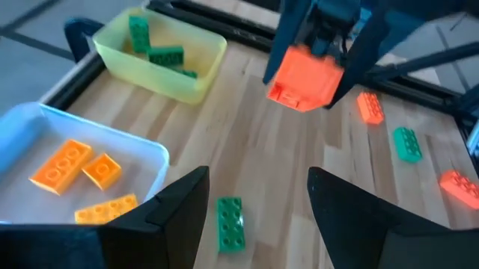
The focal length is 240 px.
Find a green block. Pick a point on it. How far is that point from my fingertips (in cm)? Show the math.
Where the fingertips would meet: pixel (263, 179), depth ≈ 11.0 cm
Green block: pixel (232, 243), depth ≈ 28.6 cm
Ahead = object depth − fingertip depth = 28.6 − 11.0 = 17.6 cm
Right of the fingertips ≈ -2.0 cm
Down from the fingertips ≈ 10.8 cm
Total distance = √(ahead² + right² + down²) = √(17.6² + (-2.0)² + 10.8²) = 20.7 cm
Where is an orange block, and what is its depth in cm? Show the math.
Position in the image: (54, 176)
Edge pixels: (52, 155), (74, 177)
Size in the image = √((74 − 52)² + (177 − 155)²) = 31 px
Physical size ≈ 3.8 cm
Depth = focal length × physical size / size in the image = 240 × 3.8 / 31 = 29.4 cm
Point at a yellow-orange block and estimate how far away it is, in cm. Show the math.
Position in the image: (102, 170)
Edge pixels: (93, 160), (114, 181)
Size in the image = √((114 − 93)² + (181 − 160)²) = 30 px
Physical size ≈ 3.7 cm
Depth = focal length × physical size / size in the image = 240 × 3.7 / 30 = 29.6 cm
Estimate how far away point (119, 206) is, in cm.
28.0
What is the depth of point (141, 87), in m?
0.410
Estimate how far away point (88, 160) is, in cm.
31.3
